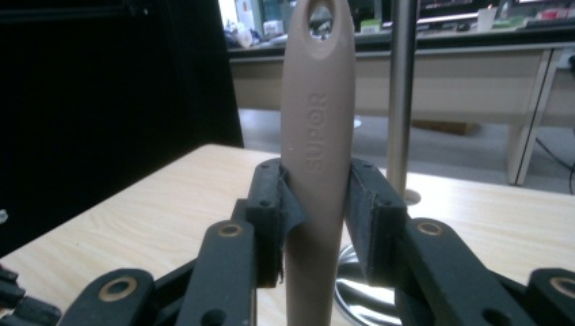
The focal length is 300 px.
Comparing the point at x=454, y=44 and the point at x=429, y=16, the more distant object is the point at x=429, y=16.
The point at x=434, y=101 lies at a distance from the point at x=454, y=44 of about 0.30 metres.
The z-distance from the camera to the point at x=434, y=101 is 1.49 metres.
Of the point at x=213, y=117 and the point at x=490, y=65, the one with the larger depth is the point at x=213, y=117.
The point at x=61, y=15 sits 1.12 metres from the camera.
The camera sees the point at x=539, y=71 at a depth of 1.23 metres.
